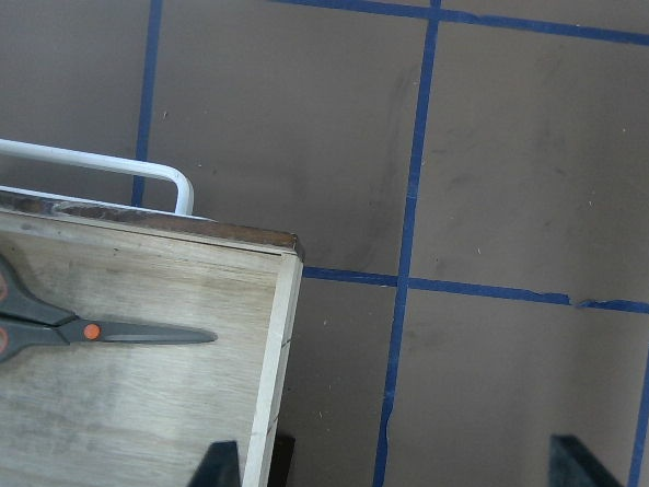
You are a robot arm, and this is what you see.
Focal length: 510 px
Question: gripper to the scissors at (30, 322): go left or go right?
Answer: From what I can see, left.

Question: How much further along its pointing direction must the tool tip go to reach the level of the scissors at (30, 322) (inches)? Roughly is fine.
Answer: 7 in along the approach axis.

